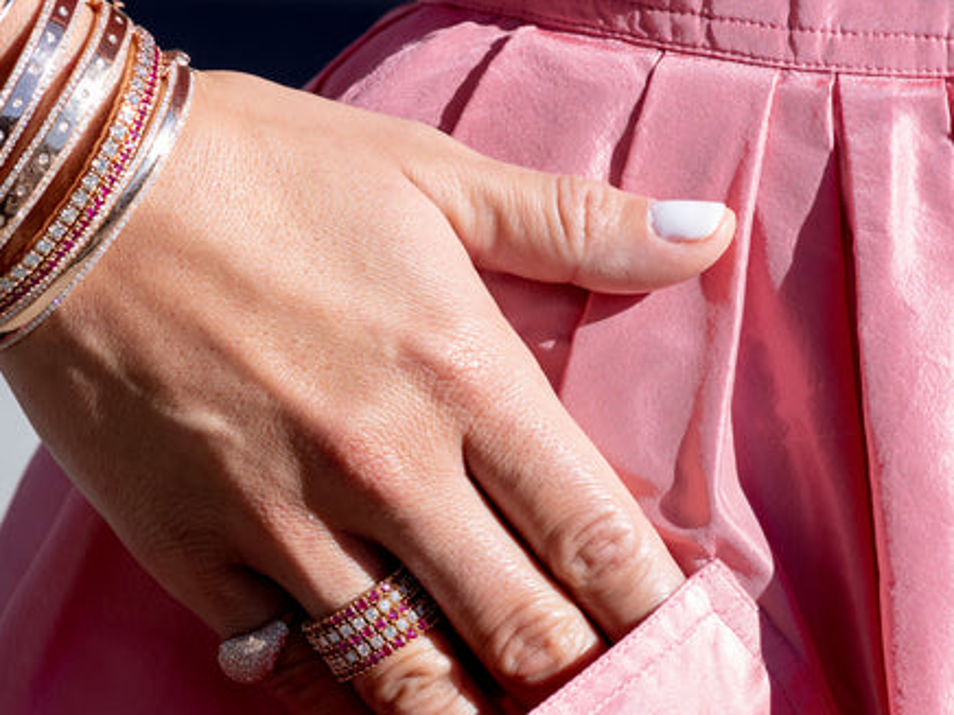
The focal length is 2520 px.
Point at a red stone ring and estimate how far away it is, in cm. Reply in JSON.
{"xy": [373, 624], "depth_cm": 43.1}
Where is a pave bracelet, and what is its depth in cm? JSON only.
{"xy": [73, 204], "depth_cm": 42.3}
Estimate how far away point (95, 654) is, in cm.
46.4
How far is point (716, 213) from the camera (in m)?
0.44
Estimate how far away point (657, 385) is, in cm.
43.4
